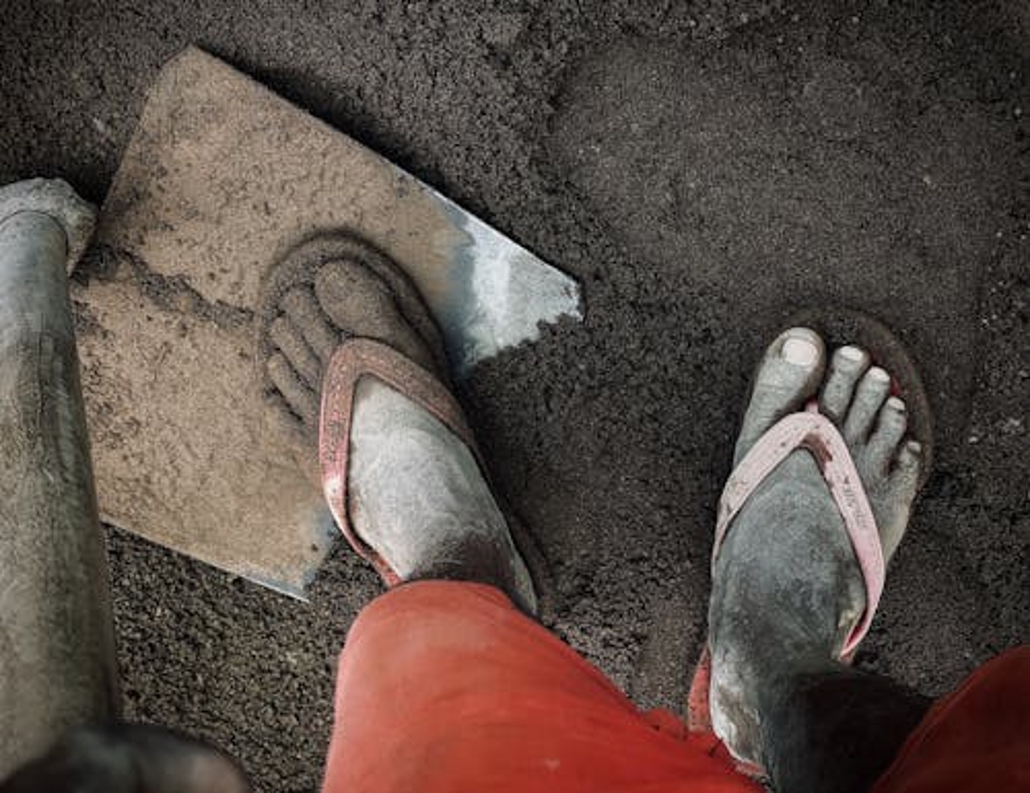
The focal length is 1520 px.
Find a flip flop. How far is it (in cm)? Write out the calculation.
Pixel: (835, 476)
Opposite edges: (736, 761), (880, 324)
Size in pixels = sqrt((880 - 736)^2 + (761 - 324)^2) = 460 px
Actual size ≈ 26.0 cm
Distance = focal length * actual size / size in pixels = 1520 * 26.0 / 460 = 85.9 cm
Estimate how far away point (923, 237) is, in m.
0.847
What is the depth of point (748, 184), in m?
0.852
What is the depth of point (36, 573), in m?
0.599
